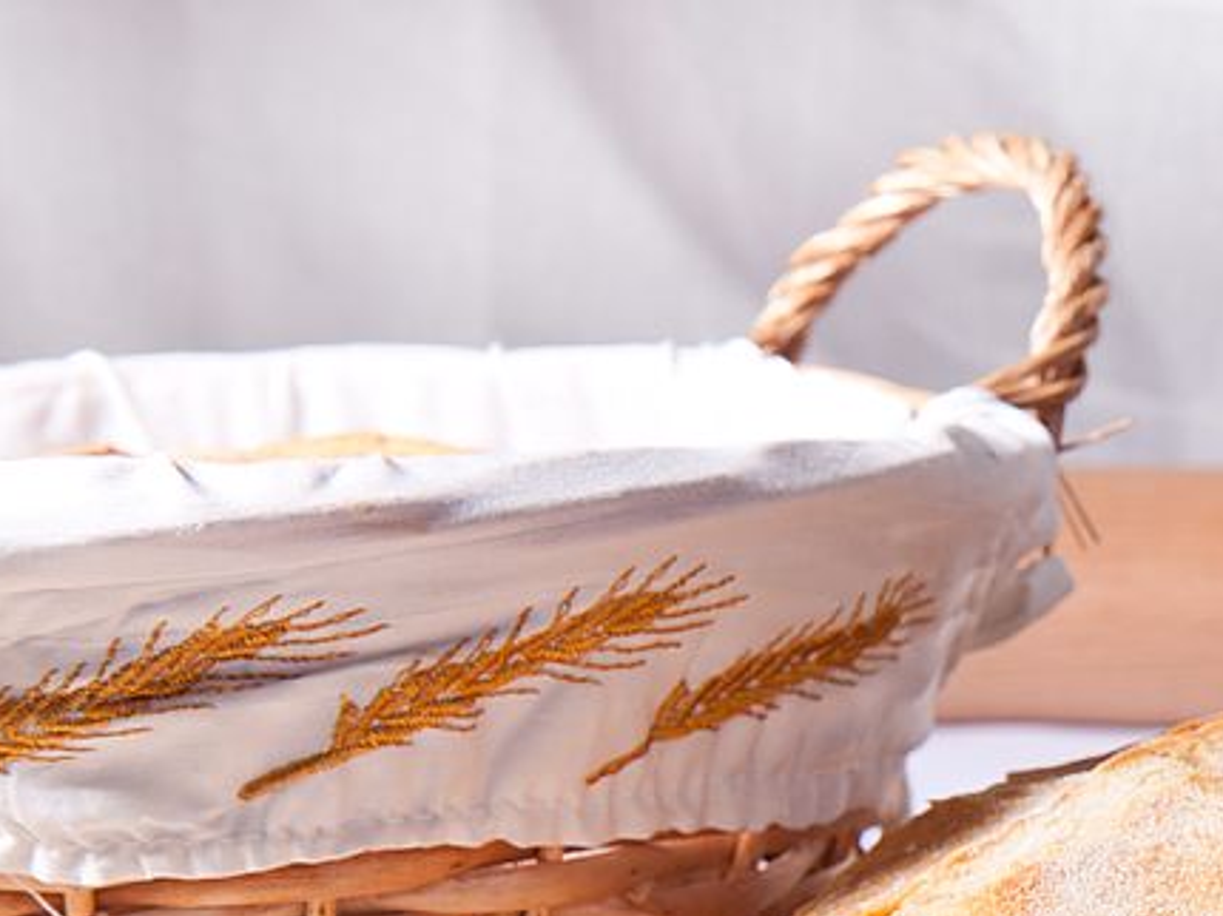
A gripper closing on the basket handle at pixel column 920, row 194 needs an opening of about 6 cm.
